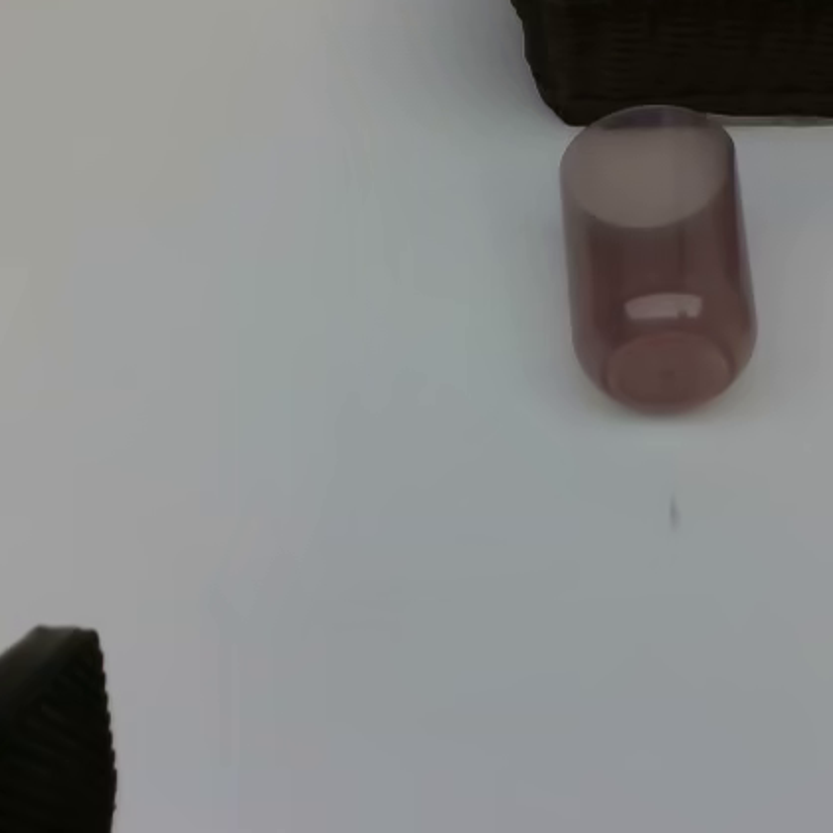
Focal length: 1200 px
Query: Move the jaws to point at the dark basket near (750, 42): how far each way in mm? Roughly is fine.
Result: right by 109; up by 8
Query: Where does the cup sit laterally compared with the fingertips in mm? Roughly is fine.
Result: right by 62
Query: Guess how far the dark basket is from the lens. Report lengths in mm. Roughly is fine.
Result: 463
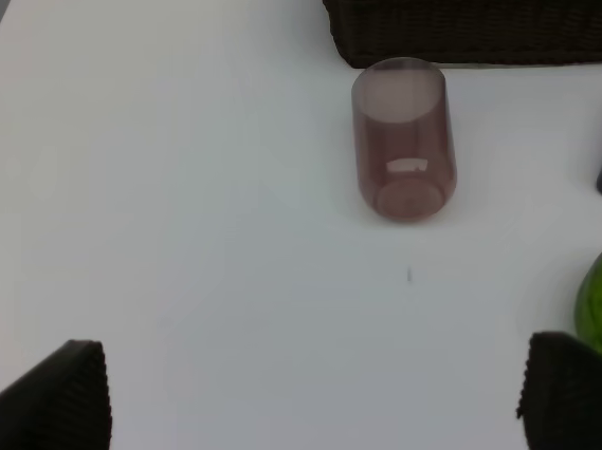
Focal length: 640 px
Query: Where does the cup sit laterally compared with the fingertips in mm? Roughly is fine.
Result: right by 62
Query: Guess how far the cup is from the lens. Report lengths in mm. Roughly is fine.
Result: 396
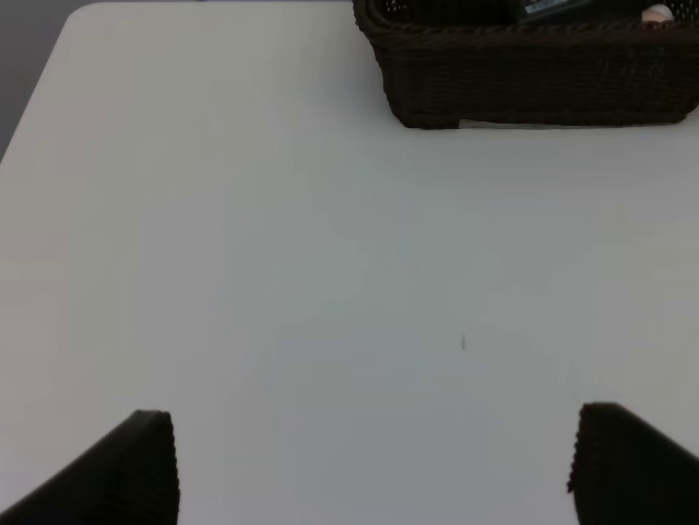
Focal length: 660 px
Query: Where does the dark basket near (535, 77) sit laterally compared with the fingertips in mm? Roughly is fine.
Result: right by 134
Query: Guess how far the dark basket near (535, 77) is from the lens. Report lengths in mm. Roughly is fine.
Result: 495
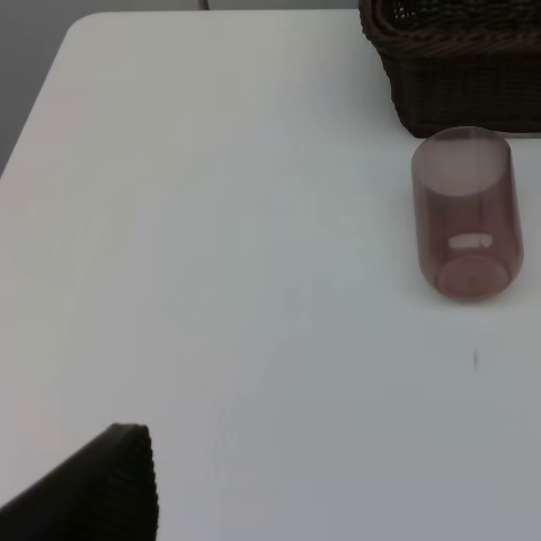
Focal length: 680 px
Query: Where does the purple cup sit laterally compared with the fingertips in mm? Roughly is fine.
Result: right by 61
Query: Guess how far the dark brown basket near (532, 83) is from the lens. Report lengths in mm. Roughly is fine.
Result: 457
